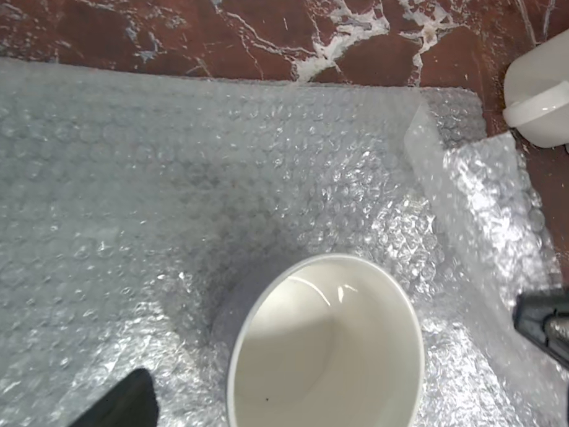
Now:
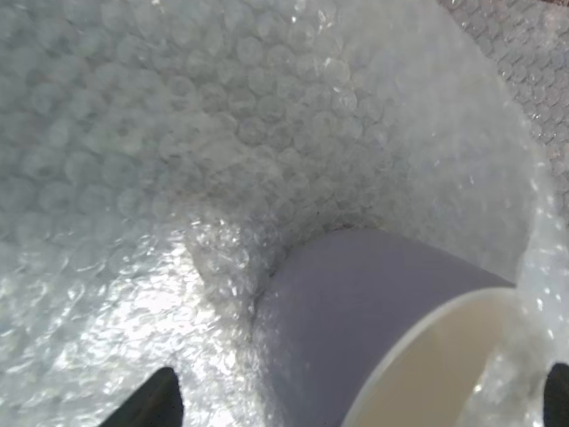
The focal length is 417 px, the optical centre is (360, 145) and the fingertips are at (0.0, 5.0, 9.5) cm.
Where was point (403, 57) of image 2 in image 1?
[298, 142]
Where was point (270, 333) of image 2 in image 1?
[218, 347]
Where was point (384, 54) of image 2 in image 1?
[284, 142]
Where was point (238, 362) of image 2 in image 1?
[201, 377]
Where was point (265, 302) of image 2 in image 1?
[215, 327]
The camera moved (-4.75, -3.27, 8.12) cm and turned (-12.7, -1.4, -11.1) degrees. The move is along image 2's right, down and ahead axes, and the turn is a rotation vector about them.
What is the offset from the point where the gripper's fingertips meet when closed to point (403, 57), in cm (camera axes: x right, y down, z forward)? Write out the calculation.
In image 1: (298, 142)
Lens distortion: small
Corrected for the turn = (298, 142) rotated by (12.7, 1.4, 11.1) degrees = (318, 37)
Shift in x = 318 - 403 = -85 px
Pixels from centre = 318 - 360 = -42 px
Depth = (focal length * move right - pixels from centre * move ahead) / shift = (417 * (-4.75) - (-42) * 8.12) / (-85) = (-1980.75 - (-341.04)) / (-85) = -1639.71 / (-85) = 19.3 cm
Right of the camera ≈ 2.0 cm
Down from the camera ≈ -3.8 cm
From the fingertips = (right, down, depth) - fingertips = (2.0, -3.8, 19.3) - (0.0, 5.0, 9.5) = (2.0, -8.8, 9.8) cm
Would closing now pinch that exact spot? no
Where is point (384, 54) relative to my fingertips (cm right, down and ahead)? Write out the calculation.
In image 1: (284, 142)
Lens distortion: small
Corrected for the turn = (284, 142) rotated by (12.7, 1.4, 11.1) degrees = (303, 34)
Shift in x = 303 - 384 = -81 px
Pixels from centre = 303 - 360 = -57 px
Depth = (focal length * move right - pixels from centre * move ahead) / shift = (417 * (-4.75) - (-57) * 8.12) / (-81) = (-1980.75 - (-462.84)) / (-81) = -1517.91 / (-81) = 18.7 cm
Right of the camera ≈ 1.1 cm
Down from the camera ≈ -3.9 cm
From the fingertips = (right, down, depth) - fingertips = (1.1, -3.9, 18.7) - (0.0, 5.0, 9.5) = (1.1, -8.9, 9.2) cm
Would closing now pinch that exact spot? no
